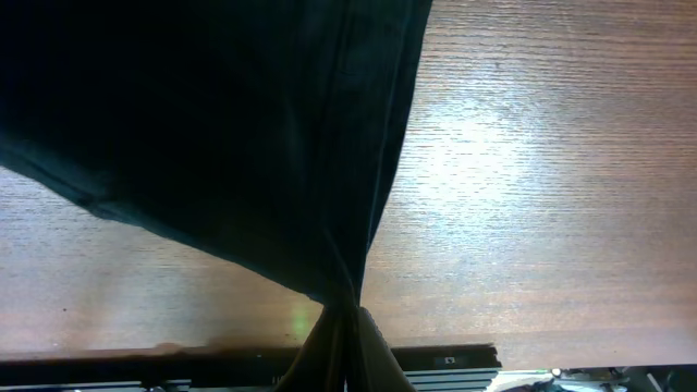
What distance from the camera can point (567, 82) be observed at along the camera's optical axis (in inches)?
6.78

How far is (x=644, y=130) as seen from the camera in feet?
0.632

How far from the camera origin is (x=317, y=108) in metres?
0.171

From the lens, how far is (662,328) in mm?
345

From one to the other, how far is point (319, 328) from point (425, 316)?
0.257 metres

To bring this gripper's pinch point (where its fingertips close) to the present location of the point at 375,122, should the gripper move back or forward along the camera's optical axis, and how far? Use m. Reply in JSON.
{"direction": "forward", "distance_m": 0.084}

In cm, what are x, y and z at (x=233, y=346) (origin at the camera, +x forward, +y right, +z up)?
(33.0, -10.5, -14.3)

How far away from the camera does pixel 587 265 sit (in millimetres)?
272

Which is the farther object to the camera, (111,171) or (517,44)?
(111,171)

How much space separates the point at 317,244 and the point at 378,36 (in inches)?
4.94

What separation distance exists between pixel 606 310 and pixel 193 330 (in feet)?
1.217

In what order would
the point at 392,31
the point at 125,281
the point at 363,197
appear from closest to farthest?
1. the point at 392,31
2. the point at 363,197
3. the point at 125,281

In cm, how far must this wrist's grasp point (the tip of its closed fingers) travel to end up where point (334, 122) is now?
10.8

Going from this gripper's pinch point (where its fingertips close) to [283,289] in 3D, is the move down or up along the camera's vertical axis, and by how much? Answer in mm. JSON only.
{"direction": "down", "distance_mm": 38}

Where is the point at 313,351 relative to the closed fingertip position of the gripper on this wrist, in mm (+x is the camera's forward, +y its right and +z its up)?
(-28, -6, 5)

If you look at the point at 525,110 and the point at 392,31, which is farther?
the point at 525,110

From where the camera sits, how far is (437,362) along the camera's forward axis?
347 millimetres

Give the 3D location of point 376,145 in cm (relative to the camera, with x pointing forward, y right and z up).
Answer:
(18.7, 1.6, 2.6)

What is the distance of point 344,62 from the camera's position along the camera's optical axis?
0.519 feet

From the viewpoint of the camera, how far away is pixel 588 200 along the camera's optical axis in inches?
8.90

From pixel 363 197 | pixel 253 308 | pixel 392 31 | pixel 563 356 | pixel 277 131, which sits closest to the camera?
pixel 392 31

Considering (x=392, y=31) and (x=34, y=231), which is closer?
(x=392, y=31)

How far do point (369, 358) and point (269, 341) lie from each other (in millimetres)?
294

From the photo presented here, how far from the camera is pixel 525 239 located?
0.815ft

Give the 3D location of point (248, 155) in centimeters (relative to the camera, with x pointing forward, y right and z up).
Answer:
(18.6, -5.1, 2.1)

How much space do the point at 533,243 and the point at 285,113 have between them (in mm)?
196

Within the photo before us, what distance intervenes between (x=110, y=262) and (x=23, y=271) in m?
0.063
